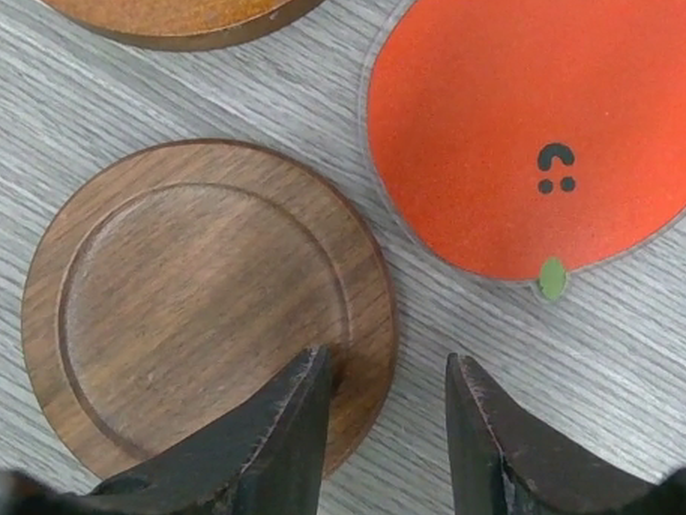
The z-distance from the camera to pixel [135, 188] is 15.9 cm.
In camera coordinates, pixel [487, 198] has a depth of 15.2 cm.
The depth at pixel [285, 203] is 15.4 cm.
The depth of pixel [445, 407] is 14.1 cm.
